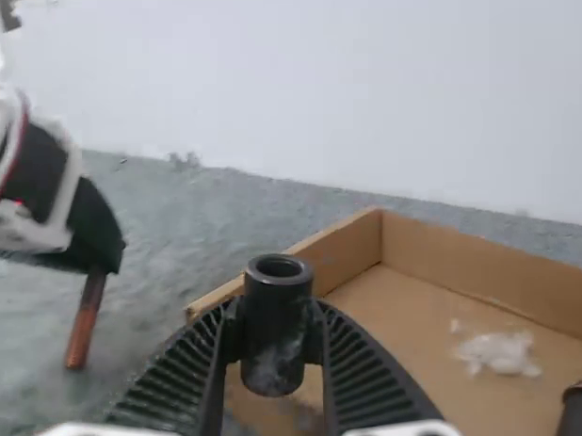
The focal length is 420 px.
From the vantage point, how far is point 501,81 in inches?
13.81

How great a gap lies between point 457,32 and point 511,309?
0.780 feet

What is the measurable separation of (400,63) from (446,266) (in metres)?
0.211

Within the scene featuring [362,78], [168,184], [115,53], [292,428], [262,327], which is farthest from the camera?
[115,53]

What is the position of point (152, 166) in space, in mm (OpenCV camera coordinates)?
(-166, -62, 514)

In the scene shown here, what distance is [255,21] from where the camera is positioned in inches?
16.62

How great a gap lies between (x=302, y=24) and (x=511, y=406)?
0.357 metres

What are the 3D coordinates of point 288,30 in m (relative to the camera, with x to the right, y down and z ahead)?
(-0.002, -0.181, 0.412)

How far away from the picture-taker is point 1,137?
12.8cm

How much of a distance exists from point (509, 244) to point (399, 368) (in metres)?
0.279

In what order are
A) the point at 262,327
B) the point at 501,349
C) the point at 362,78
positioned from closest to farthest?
the point at 262,327, the point at 501,349, the point at 362,78

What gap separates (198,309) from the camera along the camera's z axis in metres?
0.162

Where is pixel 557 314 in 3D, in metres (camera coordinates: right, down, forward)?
(0.139, 0.050, 0.219)

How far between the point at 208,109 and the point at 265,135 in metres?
0.075

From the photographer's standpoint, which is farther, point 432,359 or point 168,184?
point 168,184

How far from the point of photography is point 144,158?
0.547 meters

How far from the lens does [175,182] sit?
456 millimetres

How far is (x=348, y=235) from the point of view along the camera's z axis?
249 millimetres

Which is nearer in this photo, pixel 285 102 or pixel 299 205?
pixel 299 205

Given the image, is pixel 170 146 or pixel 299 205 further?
pixel 170 146

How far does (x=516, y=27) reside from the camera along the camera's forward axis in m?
0.333

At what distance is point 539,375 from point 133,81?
1.636 feet

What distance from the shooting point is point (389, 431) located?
0.229 feet
